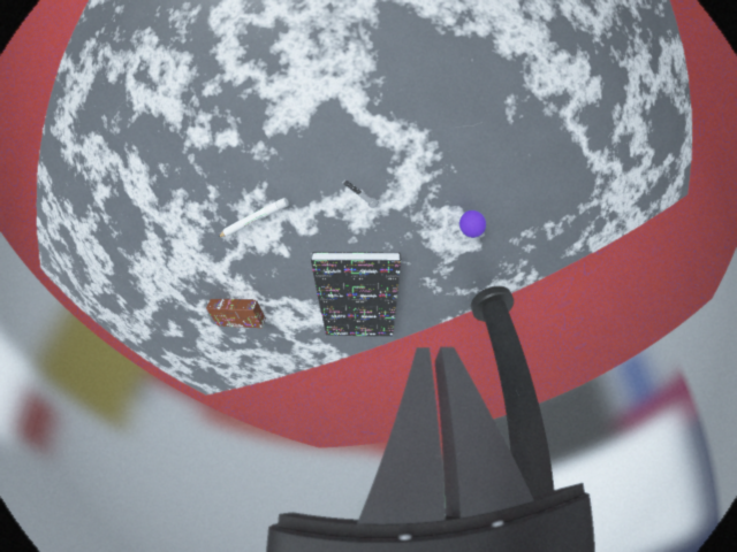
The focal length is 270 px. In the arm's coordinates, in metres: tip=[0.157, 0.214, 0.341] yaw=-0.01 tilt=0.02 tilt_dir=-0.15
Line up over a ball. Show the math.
Ball: at (472, 223)
Spot straight below the gripper: (396, 166)
Gap right in the image: about 0.106 m
Gap up in the image: about -0.062 m
Image right, in the arm's axes = (cos(yaw), sin(yaw)) = (cos(-0.01), sin(-0.01)) = (1.000, -0.010)
Image up, in the arm's axes = (-sin(yaw), cos(yaw)) = (0.010, 1.000)
Move = gap right * image right + gap up * image up = 0.106 * (1.000, -0.010) + (-0.062) * (0.010, 1.000) = (0.105, -0.063) m
New position = tip + move = (0.157, 0.214) + (0.105, -0.063) = (0.262, 0.151) m
Distance to move = sqrt(0.105^2 + (-0.063)^2) = 0.122 m
Lined up to begin with (within 0.02 m)? 0.122 >= 0.02, so no
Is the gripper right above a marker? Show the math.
Marker: at (255, 216)
Spot straight below the gripper: (396, 166)
Gap right in the image: about -0.202 m
Gap up in the image: about -0.066 m
Image right, in the arm's axes = (cos(yaw), sin(yaw)) = (cos(-0.01), sin(-0.01)) = (1.000, -0.010)
Image up, in the arm's axes = (-sin(yaw), cos(yaw)) = (0.010, 1.000)
Move = gap right * image right + gap up * image up = -0.202 * (1.000, -0.010) + (-0.066) * (0.010, 1.000) = (-0.203, -0.064) m
New position = tip + move = (0.157, 0.214) + (-0.203, -0.064) = (-0.046, 0.150) m
Distance to move = sqrt((-0.203)^2 + (-0.064)^2) = 0.213 m
Lined up (within 0.02 m)? 0.213 >= 0.02, so no
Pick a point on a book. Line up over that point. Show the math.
Book: at (357, 291)
Spot straight below the gripper: (396, 166)
Gap right in the image: about -0.054 m
Gap up in the image: about -0.212 m
Image right, in the arm's axes = (cos(yaw), sin(yaw)) = (cos(-0.01), sin(-0.01)) = (1.000, -0.010)
Image up, in the arm's axes = (-sin(yaw), cos(yaw)) = (0.010, 1.000)
Move = gap right * image right + gap up * image up = -0.054 * (1.000, -0.010) + (-0.212) * (0.010, 1.000) = (-0.056, -0.211) m
New position = tip + move = (0.157, 0.214) + (-0.056, -0.211) = (0.101, 0.003) m
Distance to move = sqrt((-0.056)^2 + (-0.211)^2) = 0.218 m
Lined up to begin with (within 0.02 m)? 0.218 >= 0.02, so no
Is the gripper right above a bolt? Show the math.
Bolt: at (362, 194)
Spot straight below the gripper: (396, 166)
Gap right in the image: about -0.045 m
Gap up in the image: about -0.037 m
Image right, in the arm's axes = (cos(yaw), sin(yaw)) = (cos(-0.01), sin(-0.01)) = (1.000, -0.010)
Image up, in the arm's axes = (-sin(yaw), cos(yaw)) = (0.010, 1.000)
Move = gap right * image right + gap up * image up = -0.045 * (1.000, -0.010) + (-0.037) * (0.010, 1.000) = (-0.045, -0.037) m
New position = tip + move = (0.157, 0.214) + (-0.045, -0.037) = (0.112, 0.177) m
Distance to move = sqrt((-0.045)^2 + (-0.037)^2) = 0.058 m
Lined up (within 0.02 m)? 0.058 >= 0.02, so no
